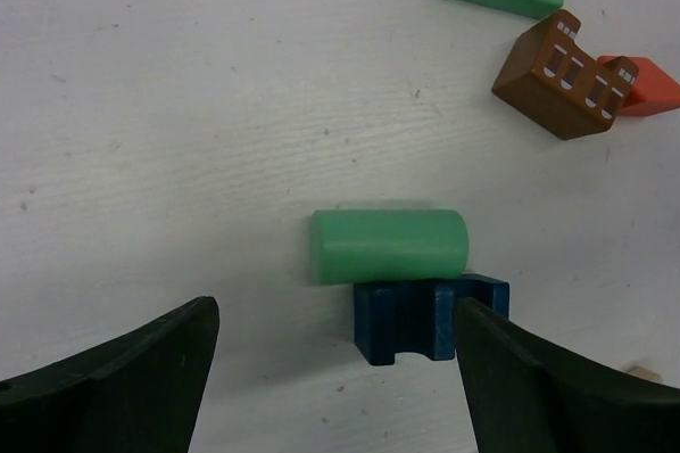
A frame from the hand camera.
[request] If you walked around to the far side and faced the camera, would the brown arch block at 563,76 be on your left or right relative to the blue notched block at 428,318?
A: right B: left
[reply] B: left
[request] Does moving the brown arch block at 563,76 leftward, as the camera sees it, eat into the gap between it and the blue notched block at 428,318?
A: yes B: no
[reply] A: yes
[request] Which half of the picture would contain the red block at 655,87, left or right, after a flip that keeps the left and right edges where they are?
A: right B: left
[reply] A: right
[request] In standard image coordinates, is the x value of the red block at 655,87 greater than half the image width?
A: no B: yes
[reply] B: yes
